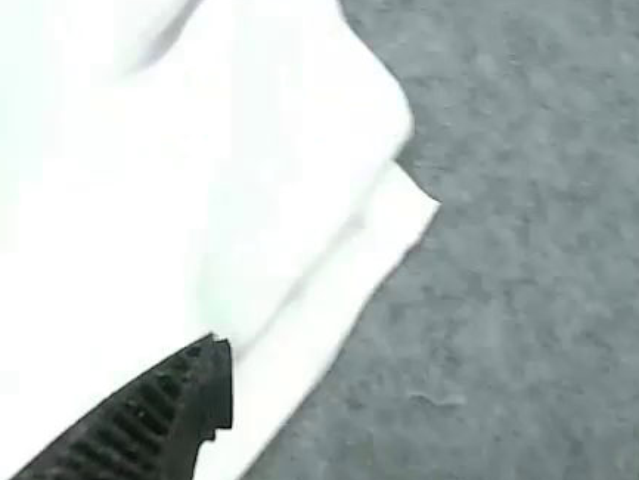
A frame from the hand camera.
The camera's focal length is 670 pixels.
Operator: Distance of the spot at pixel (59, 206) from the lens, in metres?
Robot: That's 0.203 metres.
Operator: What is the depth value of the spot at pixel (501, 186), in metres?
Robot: 0.228 metres, roughly.
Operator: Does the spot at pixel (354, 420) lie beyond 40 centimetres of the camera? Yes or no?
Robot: no
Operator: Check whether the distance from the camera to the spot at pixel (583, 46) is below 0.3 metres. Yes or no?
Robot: yes
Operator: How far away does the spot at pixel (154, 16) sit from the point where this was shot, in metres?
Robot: Depth: 0.208 metres.
